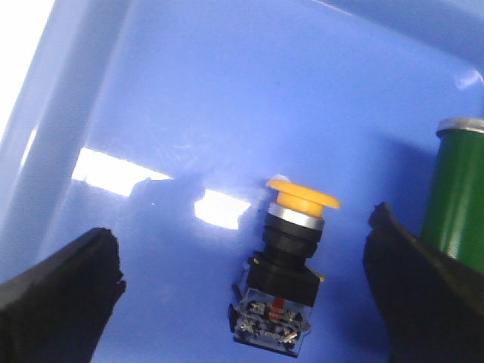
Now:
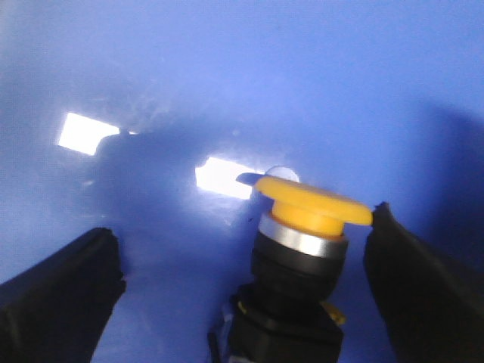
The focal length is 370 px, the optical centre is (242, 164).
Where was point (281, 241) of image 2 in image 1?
[283, 217]
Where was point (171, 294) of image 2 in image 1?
[208, 255]
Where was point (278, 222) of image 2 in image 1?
[281, 206]
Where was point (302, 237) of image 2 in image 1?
[295, 214]
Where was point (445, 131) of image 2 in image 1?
[399, 156]
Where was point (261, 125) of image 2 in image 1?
[272, 146]
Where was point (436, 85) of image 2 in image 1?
[393, 125]
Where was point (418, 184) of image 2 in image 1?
[380, 192]
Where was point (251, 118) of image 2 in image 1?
[265, 141]
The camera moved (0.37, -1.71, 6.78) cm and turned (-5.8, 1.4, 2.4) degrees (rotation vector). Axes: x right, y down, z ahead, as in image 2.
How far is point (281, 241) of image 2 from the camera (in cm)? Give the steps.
Same point in image 1: (283, 217)
Lens distortion: small
Without the rotation = (283, 217) rotated by (5.8, -1.4, -2.4) degrees = (275, 178)
Shift in y = 178 - 241 = -63 px
Pixels from centre = 178 - 164 = 14 px
Depth = (focal length * move down - pixels from centre * move ahead) / shift = (370 * (-1.71) - 14 * 6.78) / (-63) = (-632.7 - 94.92) / (-63) = -727.62 / (-63) = 11.5 cm
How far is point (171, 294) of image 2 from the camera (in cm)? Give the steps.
Same point in image 1: (208, 255)
Lens distortion: small
Without the rotation = (208, 255) rotated by (5.8, -1.4, -2.4) degrees = (203, 218)
Shift in y = 218 - 294 = -76 px
Pixels from centre = 218 - 164 = 54 px
Depth = (focal length * move down - pixels from centre * move ahead) / shift = (370 * (-1.71) - 54 * 6.78) / (-76) = (-632.7 - 366.12) / (-76) = -998.82 / (-76) = 13.1 cm
